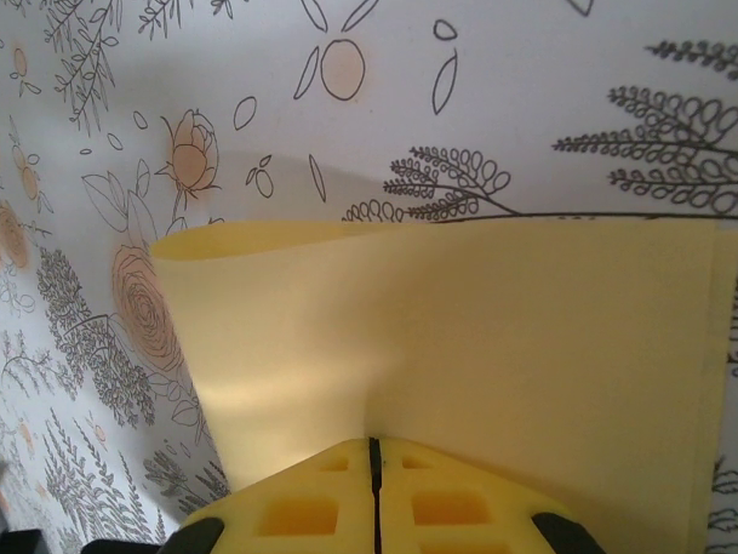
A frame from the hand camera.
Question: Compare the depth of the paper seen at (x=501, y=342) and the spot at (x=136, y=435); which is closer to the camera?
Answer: paper seen at (x=501, y=342)

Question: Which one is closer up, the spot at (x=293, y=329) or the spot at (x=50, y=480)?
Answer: spot at (x=293, y=329)

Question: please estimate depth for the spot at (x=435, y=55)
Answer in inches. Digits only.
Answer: 2.6

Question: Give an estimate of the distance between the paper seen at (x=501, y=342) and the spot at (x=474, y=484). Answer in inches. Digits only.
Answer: 0.9

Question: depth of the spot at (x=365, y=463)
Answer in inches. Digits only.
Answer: 3.1

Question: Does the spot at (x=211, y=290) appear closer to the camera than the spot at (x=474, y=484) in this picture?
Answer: No

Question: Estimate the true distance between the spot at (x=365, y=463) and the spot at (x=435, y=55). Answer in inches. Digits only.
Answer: 2.5

